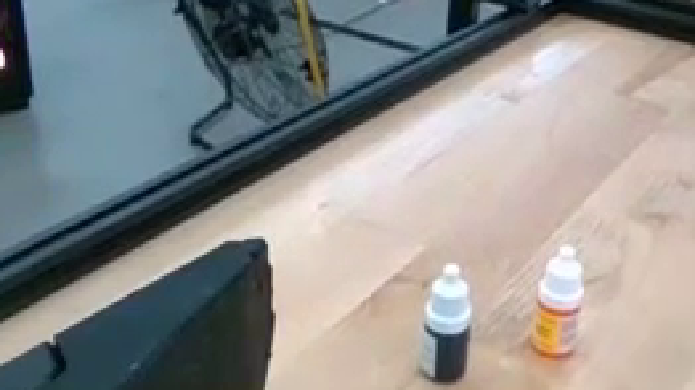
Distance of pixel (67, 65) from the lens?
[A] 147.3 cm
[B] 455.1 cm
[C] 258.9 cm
[C] 258.9 cm

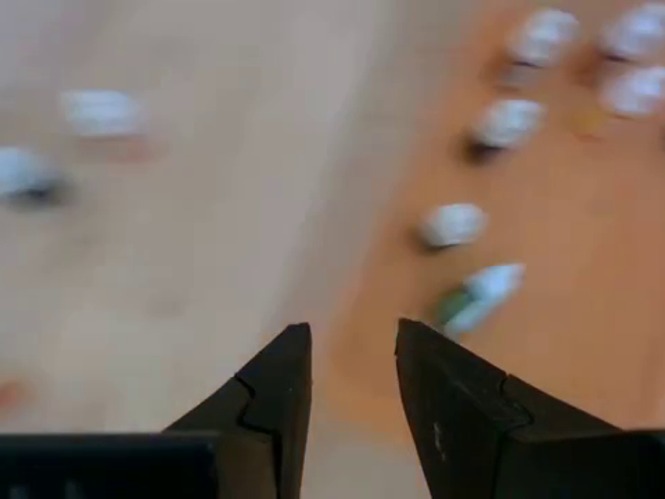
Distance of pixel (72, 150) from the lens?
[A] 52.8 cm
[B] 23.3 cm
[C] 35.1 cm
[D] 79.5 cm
[B] 23.3 cm

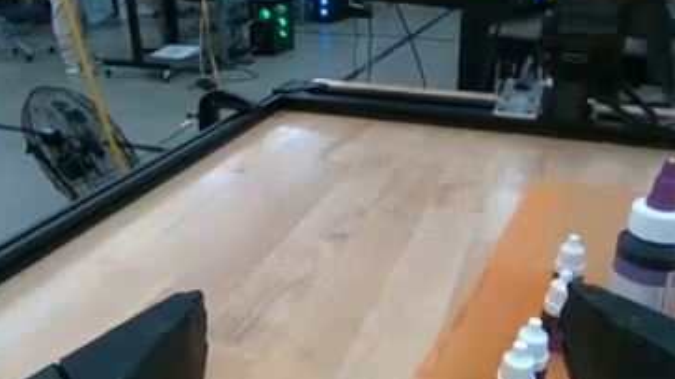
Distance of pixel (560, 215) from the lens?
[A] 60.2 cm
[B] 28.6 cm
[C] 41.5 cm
[C] 41.5 cm

